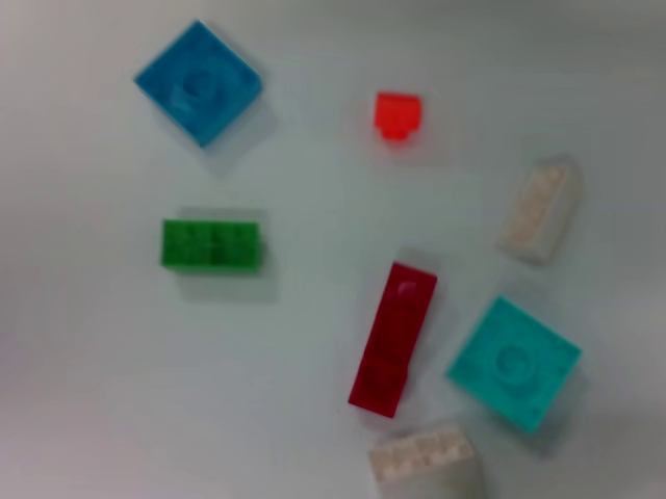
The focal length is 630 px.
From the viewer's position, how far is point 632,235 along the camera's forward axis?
8.83 inches

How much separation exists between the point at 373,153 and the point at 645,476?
0.468ft

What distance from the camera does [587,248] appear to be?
0.733 ft

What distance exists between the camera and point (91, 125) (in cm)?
23.4

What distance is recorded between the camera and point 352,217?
226 mm

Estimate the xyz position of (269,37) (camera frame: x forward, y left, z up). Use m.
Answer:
(0.240, 0.027, 0.082)

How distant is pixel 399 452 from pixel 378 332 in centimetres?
4.0

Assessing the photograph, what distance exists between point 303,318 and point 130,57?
0.389ft

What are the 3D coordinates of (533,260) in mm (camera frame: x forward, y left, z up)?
(220, -67, -2)

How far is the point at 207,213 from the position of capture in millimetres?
227

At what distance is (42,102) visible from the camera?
9.29 inches

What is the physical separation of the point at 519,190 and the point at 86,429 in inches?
6.71

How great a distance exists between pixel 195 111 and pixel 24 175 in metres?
0.07

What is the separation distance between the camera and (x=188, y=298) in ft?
0.72

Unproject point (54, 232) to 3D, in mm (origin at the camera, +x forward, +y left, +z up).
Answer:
(226, 101, 8)

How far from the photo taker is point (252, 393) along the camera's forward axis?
0.21 metres

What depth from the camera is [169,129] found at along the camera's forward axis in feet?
0.77

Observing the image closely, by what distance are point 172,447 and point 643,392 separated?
0.16 metres
